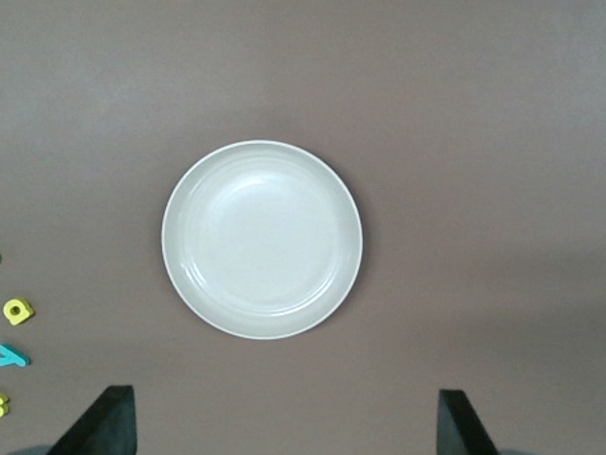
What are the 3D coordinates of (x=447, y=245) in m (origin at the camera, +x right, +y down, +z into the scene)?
(0.146, 0.018, 0.517)

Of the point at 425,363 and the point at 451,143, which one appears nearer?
the point at 451,143

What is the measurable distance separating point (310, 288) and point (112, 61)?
11.95 inches

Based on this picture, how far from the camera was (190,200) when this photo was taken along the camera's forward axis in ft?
1.712

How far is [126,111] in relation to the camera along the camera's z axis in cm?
52.6

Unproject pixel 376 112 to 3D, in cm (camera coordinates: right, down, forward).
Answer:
(7.3, -11.4, 50.5)

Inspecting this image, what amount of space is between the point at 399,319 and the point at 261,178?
7.98 inches

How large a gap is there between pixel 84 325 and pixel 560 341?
1.647ft

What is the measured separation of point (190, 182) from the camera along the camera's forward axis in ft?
1.685

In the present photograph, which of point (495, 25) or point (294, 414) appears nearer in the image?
point (495, 25)

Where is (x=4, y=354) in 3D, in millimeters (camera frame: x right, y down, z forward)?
(-322, 137, 569)

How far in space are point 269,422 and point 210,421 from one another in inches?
2.52

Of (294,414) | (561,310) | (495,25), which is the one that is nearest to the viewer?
(495,25)

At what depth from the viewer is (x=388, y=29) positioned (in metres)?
0.493

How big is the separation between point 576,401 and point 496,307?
0.433 ft

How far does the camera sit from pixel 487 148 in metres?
0.501

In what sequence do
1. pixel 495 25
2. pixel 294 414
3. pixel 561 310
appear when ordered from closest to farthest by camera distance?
pixel 495 25, pixel 561 310, pixel 294 414

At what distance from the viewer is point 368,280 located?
529 millimetres

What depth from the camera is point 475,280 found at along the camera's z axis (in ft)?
1.704

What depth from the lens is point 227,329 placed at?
0.530 m

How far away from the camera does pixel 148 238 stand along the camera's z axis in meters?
0.544

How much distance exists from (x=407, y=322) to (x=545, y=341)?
0.144 metres
